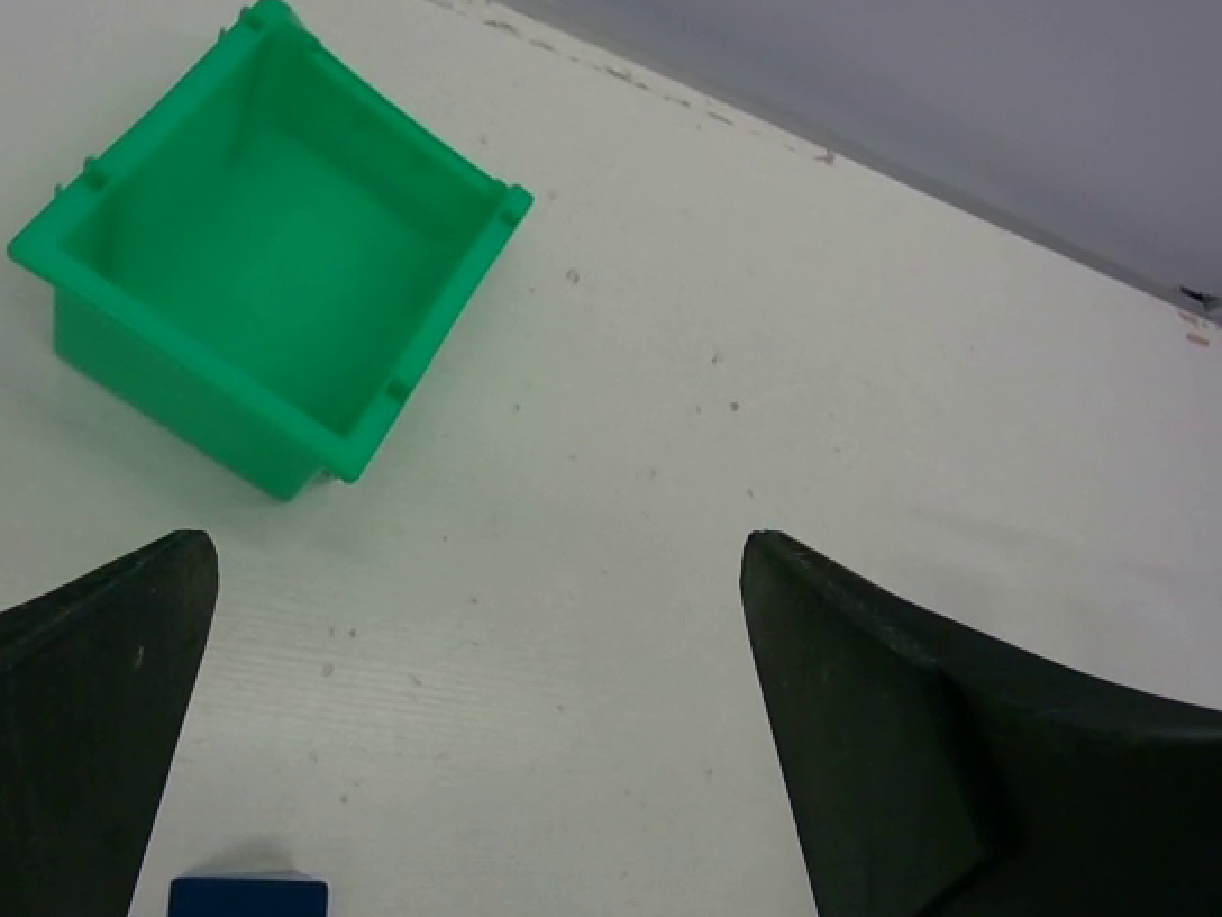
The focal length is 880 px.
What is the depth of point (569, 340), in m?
0.43
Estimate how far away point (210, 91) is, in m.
0.30
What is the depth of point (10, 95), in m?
0.35
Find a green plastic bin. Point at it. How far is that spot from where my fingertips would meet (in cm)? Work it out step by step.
Where the fingertips would meet: at (469, 594), depth ≈ 14.8 cm
Green plastic bin: at (189, 389), depth ≈ 28.9 cm
Ahead = object depth − fingertip depth = 28.9 − 14.8 = 14.1 cm
Right of the fingertips ≈ -10.1 cm
Down from the fingertips ≈ -4.4 cm
Distance = √(ahead² + right² + down²) = √(14.1² + (-10.1)² + (-4.4)²) = 17.9 cm
